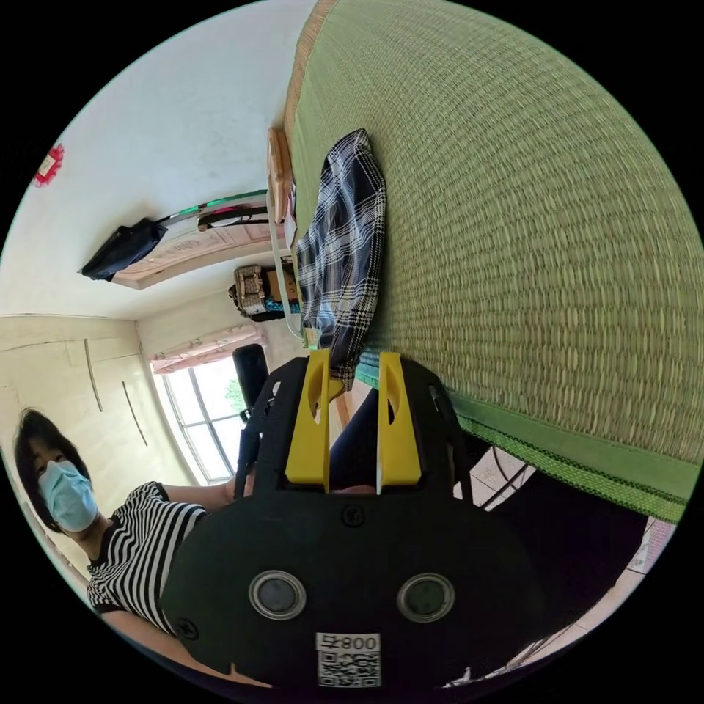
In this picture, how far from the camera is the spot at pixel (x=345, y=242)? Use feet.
~0.7 ft
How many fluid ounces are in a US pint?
16 fluid ounces
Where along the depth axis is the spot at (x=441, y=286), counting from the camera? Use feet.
~0.4 ft
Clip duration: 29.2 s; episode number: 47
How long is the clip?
29.2 s
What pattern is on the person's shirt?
Black and white stripes
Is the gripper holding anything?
No, its jaws are open and don't appear to be gripping anything.
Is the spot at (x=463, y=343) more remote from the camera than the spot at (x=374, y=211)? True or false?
false
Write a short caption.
A masked person in a striped shirt holds a gripper with yellow jaws beside a green woven mat.
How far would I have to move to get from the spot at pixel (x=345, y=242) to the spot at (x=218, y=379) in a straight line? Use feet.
~11.5 ft
